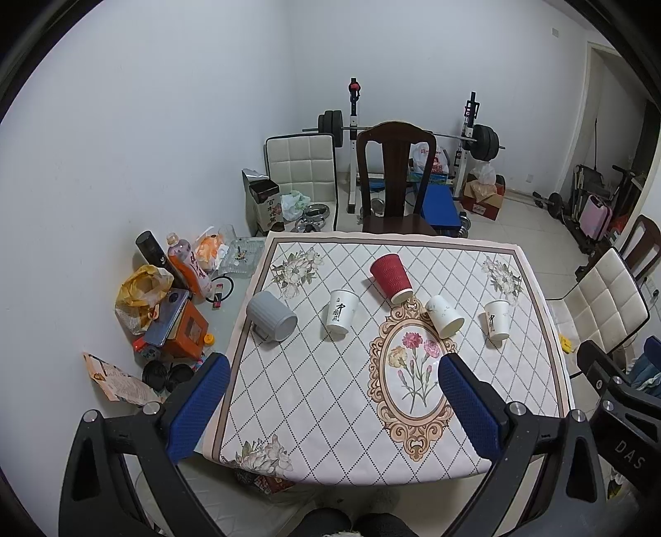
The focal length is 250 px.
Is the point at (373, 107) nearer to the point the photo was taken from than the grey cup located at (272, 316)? no
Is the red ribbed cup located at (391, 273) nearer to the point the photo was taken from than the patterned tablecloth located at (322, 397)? no
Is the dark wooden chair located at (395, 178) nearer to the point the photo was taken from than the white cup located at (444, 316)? no
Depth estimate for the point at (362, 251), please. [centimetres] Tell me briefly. The range from the camera to the point at (362, 251) is 76.2 cm.
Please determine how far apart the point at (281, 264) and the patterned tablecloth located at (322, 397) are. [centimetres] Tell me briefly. distance from the point at (281, 264) to the patterned tablecloth located at (322, 397) is roughly 40.8 cm
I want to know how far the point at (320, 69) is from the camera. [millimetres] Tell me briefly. Relative to the camera, the point at (320, 69) sits at a depth of 1547 mm.
